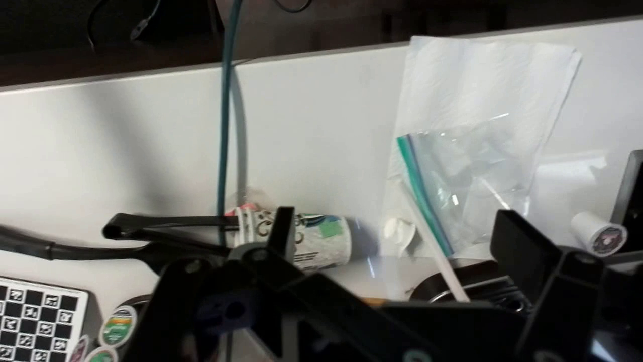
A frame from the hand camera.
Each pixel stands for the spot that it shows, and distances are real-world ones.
A straight line from the spot at pixel (26, 93) to the spot at pixel (408, 65) would be 38.8 cm long.
Measured from the camera, the spot at pixel (296, 327) is 9.5 cm away.
In this image, the depth of the spot at pixel (326, 324) is roughly 8.0 cm.
Between the spot at pixel (26, 93) and the spot at pixel (39, 328), the greater distance from the camera belongs to the spot at pixel (39, 328).
The additional distance from the camera to the spot at pixel (517, 299), beyond the spot at pixel (408, 65), is 11.4 cm.
